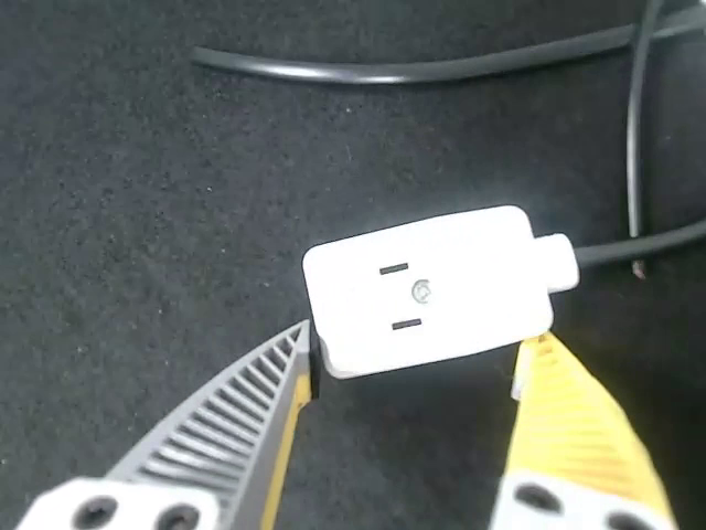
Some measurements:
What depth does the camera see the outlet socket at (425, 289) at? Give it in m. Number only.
0.117
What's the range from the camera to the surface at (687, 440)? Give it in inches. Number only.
4.9
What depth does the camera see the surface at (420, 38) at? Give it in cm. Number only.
16.6
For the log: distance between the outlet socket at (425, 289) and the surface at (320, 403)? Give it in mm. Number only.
65
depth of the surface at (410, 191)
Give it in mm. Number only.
160
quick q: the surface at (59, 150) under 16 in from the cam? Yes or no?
yes
